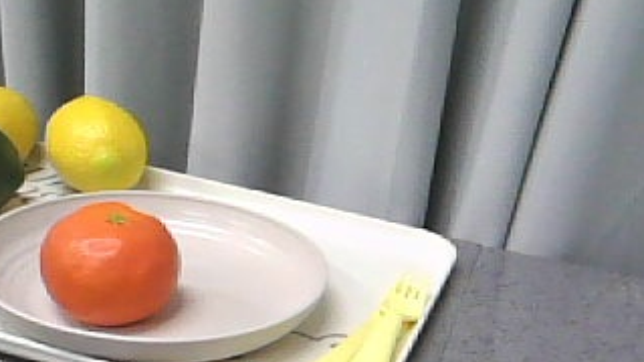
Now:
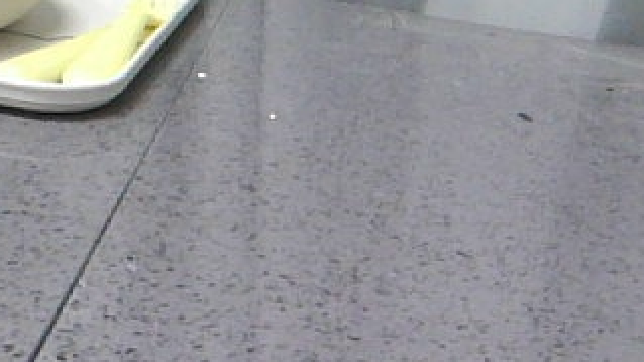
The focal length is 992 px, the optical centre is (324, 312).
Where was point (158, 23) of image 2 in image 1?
[412, 322]
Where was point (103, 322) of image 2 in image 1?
out of view
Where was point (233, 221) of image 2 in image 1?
out of view
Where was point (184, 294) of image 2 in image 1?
out of view
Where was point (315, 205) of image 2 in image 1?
out of view
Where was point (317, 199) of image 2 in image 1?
out of view
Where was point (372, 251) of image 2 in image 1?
out of view
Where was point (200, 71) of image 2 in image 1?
out of view
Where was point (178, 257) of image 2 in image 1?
out of view
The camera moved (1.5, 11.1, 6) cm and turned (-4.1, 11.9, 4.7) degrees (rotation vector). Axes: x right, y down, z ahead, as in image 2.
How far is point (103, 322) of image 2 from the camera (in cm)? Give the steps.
Same point in image 1: out of view, so can't triangulate
Depth by eye: about 28.0 cm
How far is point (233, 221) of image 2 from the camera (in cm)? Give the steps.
Same point in image 1: out of view, so can't triangulate
Depth by eye: about 35.0 cm
